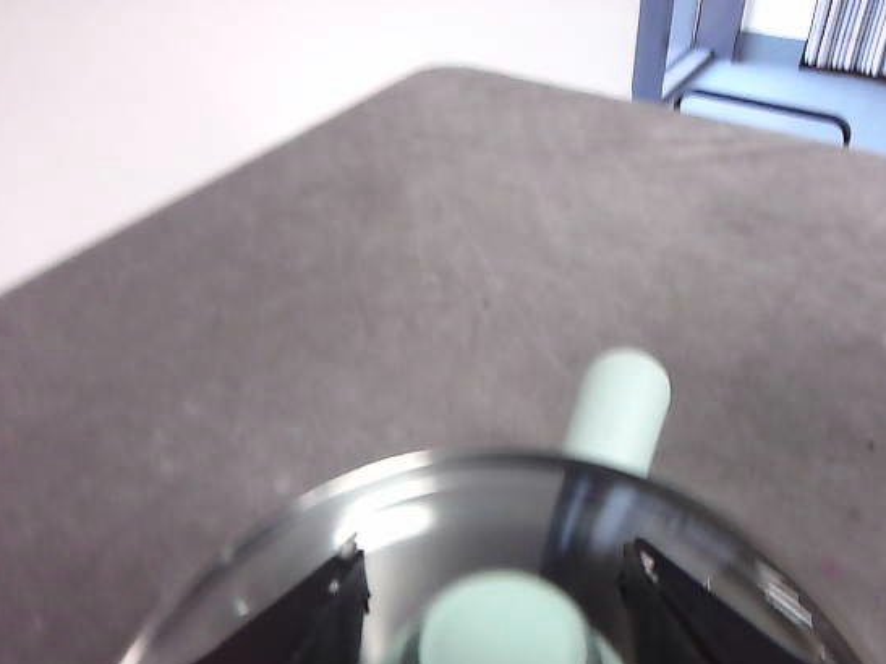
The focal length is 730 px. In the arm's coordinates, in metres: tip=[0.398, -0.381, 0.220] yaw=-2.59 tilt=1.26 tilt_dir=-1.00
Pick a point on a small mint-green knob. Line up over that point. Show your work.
Small mint-green knob: at (504, 651)
Spot straight below the gripper: (502, 568)
Gap right in the image: about 0.001 m
Gap up in the image: about -0.014 m
Image right, in the arm's axes = (cos(yaw), sin(yaw)) = (cos(-2.59), sin(-2.59)) = (-0.852, -0.524)
Image up, in the arm's axes = (-sin(yaw), cos(yaw)) = (0.524, -0.852)
Move = gap right * image right + gap up * image up = 0.001 * (-0.852, -0.524) + (-0.014) * (0.524, -0.852) = (-0.008, 0.011) m
Target = tip + move = (0.398, -0.381) + (-0.008, 0.011) = (0.390, -0.370) m
Distance to move = sqrt((-0.008)^2 + 0.011^2) = 0.014 m
Lined up before moving (within 0.02 m)? 0.014 < 0.02, so yes
